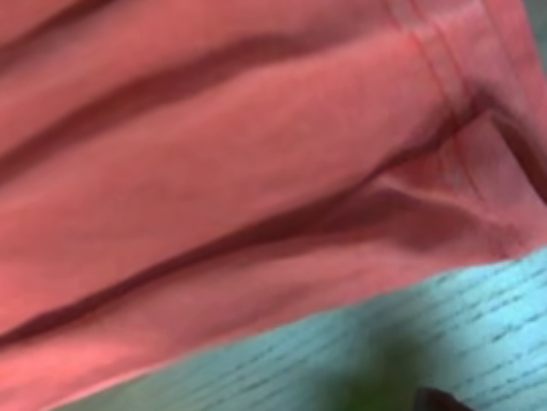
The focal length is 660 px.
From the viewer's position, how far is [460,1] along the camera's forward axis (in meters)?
0.191

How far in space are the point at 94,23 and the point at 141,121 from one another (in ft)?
0.113

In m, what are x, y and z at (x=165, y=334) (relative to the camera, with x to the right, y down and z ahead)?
(-0.041, 0.049, 0.246)

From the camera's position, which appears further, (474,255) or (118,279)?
(118,279)

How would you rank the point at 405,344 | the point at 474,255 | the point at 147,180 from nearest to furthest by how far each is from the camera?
the point at 474,255 → the point at 147,180 → the point at 405,344

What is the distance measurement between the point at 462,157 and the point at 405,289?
0.176 ft

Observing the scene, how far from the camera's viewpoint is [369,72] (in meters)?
0.201

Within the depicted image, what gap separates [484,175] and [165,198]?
0.097 m

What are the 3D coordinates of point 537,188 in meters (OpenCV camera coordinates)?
(0.074, -0.005, 0.211)

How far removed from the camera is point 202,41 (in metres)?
0.200

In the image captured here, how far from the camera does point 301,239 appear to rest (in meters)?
0.224

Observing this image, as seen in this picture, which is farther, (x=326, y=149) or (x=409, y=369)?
(x=409, y=369)

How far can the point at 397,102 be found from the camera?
0.672 feet

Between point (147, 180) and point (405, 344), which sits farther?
point (405, 344)

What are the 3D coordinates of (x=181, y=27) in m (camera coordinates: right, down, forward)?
(-0.028, -0.054, 0.198)

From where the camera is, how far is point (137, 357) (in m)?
0.253

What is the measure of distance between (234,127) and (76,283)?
89 millimetres

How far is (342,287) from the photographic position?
22.2 centimetres

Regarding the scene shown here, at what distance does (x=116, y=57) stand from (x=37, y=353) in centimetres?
12.9

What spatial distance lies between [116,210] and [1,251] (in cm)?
5.3

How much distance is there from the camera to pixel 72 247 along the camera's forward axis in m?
0.236

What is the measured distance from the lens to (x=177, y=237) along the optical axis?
0.757ft

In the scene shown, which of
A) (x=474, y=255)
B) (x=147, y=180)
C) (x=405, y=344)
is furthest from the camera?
(x=405, y=344)
